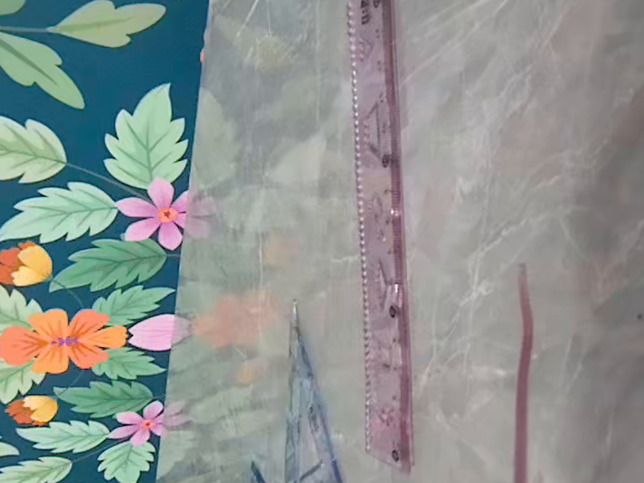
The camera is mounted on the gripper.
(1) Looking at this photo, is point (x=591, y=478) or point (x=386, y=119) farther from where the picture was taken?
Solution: Looks like point (x=386, y=119).
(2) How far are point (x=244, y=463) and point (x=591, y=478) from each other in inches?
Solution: Estimated: 12 in.
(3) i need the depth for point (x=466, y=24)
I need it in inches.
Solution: Somewhere near 7 in.
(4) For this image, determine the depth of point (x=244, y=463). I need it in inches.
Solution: Point (x=244, y=463) sits about 16 in away.
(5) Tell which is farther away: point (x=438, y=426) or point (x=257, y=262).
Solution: Point (x=257, y=262) is the more distant one.
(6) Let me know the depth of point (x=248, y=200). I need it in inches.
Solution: That's 14 in.
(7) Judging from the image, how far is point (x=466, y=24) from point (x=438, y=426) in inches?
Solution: Straight line: 5 in.
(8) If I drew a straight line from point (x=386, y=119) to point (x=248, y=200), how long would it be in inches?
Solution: Roughly 6 in.
